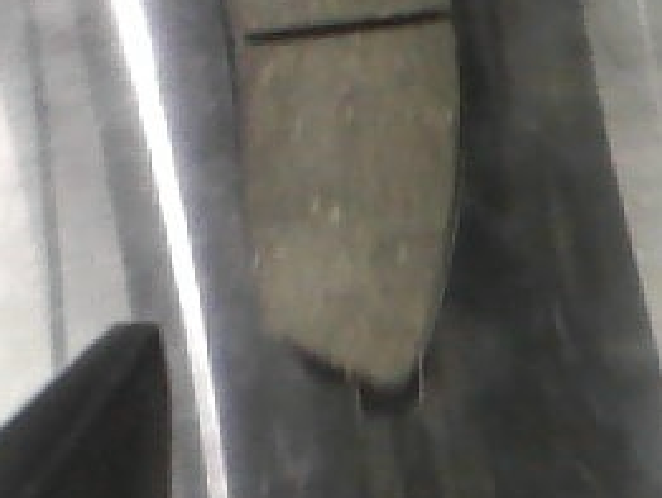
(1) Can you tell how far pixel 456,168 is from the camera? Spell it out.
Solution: Nineteen centimetres
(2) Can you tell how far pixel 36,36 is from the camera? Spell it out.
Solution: Nineteen centimetres
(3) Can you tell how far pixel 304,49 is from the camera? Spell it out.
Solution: Eighteen centimetres
